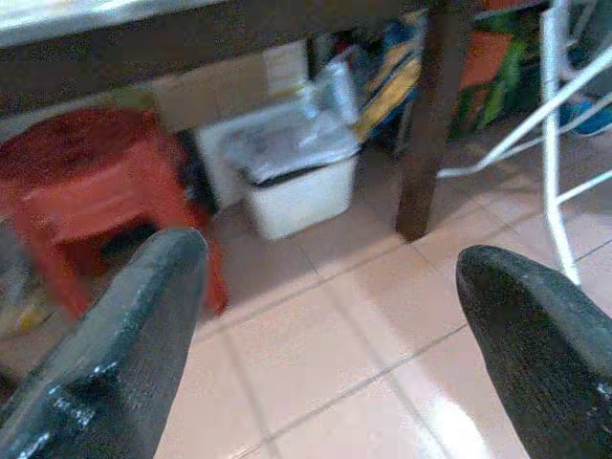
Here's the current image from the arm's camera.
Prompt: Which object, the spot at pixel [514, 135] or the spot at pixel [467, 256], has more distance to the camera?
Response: the spot at pixel [514, 135]

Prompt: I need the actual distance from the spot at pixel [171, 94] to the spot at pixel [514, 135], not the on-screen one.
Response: 0.893 meters

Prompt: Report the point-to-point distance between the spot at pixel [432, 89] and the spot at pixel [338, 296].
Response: 0.544 meters

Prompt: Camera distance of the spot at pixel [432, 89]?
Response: 0.825 meters

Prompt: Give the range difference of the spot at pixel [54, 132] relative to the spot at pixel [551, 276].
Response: 0.735 meters

